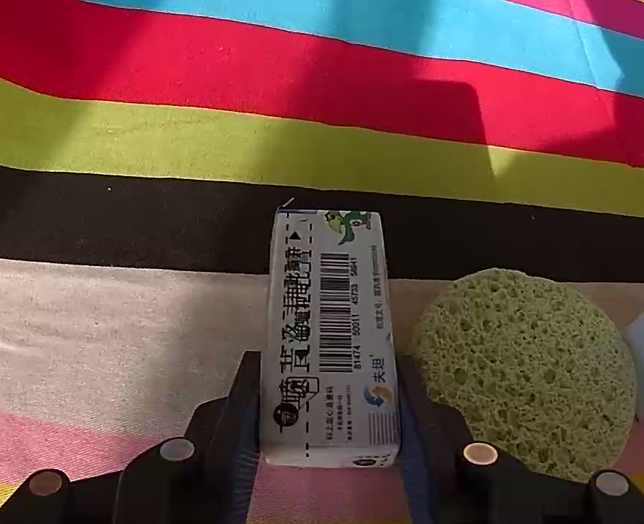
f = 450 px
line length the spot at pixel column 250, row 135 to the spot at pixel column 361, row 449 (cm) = 14.0
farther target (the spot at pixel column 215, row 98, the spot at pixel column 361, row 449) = spot at pixel column 215, row 98
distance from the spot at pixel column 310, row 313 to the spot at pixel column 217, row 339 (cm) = 3.7
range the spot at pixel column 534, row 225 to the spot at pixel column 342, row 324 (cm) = 11.7
